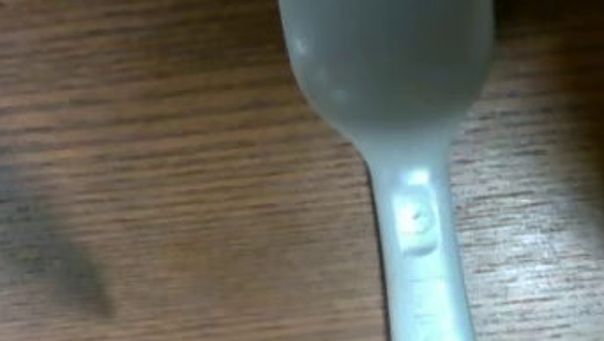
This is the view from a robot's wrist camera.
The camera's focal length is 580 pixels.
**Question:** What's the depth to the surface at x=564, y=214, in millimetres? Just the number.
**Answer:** 94

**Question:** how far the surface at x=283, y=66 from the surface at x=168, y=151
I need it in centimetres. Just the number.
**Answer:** 2.3

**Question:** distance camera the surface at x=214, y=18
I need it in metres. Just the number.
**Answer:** 0.083

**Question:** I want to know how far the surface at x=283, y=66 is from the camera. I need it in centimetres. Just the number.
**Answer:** 8.6

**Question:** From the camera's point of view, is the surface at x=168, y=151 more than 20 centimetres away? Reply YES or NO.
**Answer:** NO.

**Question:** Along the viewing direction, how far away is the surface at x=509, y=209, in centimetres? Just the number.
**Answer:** 9.5

